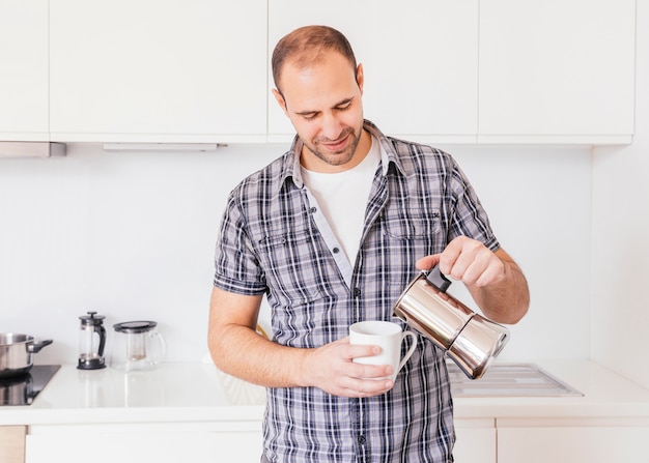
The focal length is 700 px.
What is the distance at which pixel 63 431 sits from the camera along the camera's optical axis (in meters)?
1.90

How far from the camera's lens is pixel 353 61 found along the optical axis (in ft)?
4.49

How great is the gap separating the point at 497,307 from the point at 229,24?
47.0 inches

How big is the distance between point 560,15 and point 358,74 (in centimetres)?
100

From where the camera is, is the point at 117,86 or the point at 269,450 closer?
the point at 269,450

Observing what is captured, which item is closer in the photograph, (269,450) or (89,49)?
(269,450)

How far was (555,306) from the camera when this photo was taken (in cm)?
248

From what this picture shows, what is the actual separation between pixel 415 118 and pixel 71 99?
1.01 meters

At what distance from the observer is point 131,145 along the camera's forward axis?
2205 millimetres

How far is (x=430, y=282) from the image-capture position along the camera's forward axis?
4.06ft

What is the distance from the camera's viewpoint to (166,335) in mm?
2447

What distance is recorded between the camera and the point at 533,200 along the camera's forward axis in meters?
2.47

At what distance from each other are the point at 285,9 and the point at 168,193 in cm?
76

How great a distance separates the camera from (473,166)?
2.45 m

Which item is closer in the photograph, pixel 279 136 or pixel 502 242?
pixel 279 136

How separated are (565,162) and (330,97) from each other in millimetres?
1417

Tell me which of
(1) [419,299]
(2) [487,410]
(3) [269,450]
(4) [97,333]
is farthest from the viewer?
(4) [97,333]

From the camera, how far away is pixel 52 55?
205 cm

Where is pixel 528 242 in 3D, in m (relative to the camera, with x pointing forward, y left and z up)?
(2.47, -0.72, -0.04)

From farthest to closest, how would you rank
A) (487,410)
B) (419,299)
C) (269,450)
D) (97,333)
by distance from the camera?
(97,333)
(487,410)
(269,450)
(419,299)

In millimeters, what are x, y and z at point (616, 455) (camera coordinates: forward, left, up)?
(1960, -815, -625)

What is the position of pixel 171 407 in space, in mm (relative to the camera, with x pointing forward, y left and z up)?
(1912, 416, -480)

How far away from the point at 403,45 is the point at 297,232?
904 millimetres
